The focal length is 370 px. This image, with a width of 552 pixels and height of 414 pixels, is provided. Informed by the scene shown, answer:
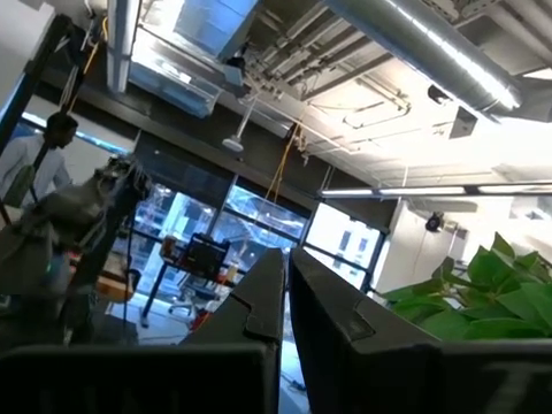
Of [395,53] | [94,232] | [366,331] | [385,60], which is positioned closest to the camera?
[366,331]

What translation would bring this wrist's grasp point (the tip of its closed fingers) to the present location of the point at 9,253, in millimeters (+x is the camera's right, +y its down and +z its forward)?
(-256, 26, 229)

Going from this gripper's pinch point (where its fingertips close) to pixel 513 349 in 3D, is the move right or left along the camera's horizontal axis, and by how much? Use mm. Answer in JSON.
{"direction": "right", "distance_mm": 18}

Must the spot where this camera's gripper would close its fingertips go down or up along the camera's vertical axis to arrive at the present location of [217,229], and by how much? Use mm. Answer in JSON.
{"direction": "down", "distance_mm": 270}

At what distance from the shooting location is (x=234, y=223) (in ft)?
16.062

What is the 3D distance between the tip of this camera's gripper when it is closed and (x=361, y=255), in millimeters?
5289

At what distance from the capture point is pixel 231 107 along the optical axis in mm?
4912

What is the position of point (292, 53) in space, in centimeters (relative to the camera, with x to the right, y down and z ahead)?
(14.8, -140.4, 342.7)

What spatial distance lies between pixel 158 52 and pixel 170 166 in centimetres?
141.2

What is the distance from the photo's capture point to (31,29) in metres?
3.398

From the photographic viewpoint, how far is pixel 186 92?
4.453 metres

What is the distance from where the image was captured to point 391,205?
530.2 centimetres

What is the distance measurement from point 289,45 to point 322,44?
0.319 meters

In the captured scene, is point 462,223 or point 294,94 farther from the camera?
point 462,223

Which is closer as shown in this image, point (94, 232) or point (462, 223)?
point (94, 232)

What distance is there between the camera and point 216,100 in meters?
4.445

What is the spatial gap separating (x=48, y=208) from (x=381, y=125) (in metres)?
3.861

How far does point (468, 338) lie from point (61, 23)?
2639mm

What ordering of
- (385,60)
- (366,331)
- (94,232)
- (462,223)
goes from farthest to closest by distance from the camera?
1. (462,223)
2. (385,60)
3. (94,232)
4. (366,331)

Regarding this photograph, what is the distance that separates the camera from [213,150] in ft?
15.868

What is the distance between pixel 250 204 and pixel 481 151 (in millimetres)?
2694

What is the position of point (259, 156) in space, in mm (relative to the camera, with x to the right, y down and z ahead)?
(-229, -667, 5001)

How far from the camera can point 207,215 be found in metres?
4.806

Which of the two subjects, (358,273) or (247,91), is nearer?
(247,91)

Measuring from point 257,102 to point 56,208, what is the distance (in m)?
4.340

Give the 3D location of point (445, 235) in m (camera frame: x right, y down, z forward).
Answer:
(2.279, 0.378, 5.157)

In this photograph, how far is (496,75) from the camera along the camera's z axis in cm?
224.6
